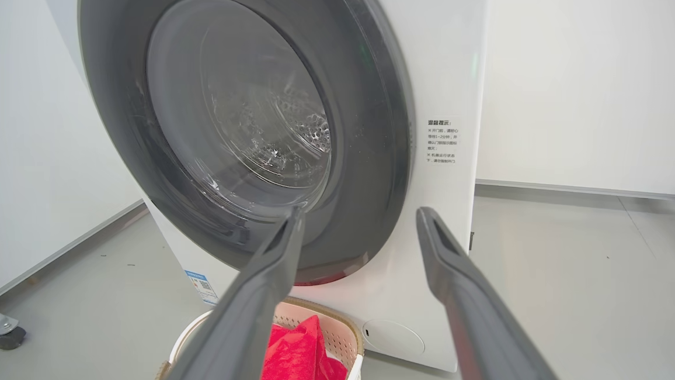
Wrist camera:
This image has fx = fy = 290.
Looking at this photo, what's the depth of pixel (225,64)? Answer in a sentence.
Measured from the camera, pixel (225,64) is 0.388 metres away.

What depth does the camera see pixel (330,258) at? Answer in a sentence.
The distance from the camera to pixel (330,258) is 0.374 metres.

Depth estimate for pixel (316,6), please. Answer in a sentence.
Pixel (316,6) lies at roughly 0.261 metres from the camera.

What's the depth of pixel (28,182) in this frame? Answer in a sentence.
The camera sees pixel (28,182) at a depth of 0.817 metres.

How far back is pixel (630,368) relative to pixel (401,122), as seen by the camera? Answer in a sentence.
Compared with pixel (401,122), pixel (630,368) is farther from the lens by 0.148 metres.

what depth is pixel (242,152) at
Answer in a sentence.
From the viewpoint of this photo, pixel (242,152) is 0.459 metres away.

